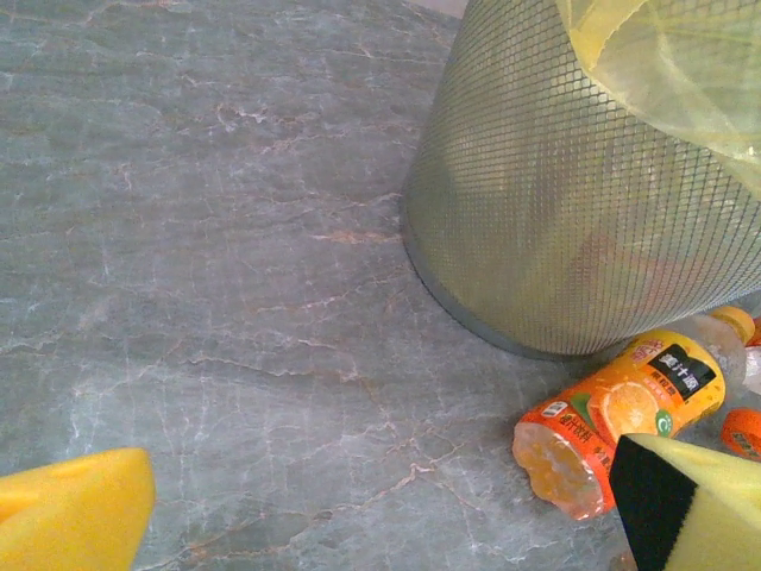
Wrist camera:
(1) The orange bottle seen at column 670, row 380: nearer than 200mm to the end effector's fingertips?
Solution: no
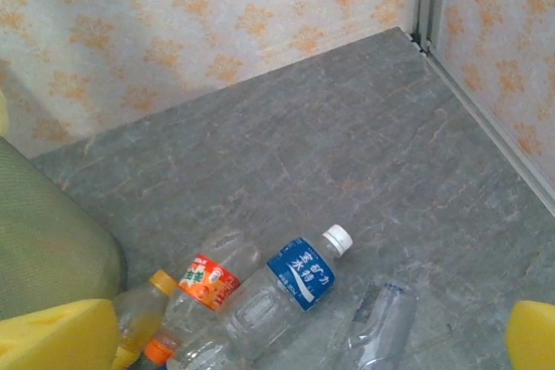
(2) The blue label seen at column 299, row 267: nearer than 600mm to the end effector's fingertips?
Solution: yes
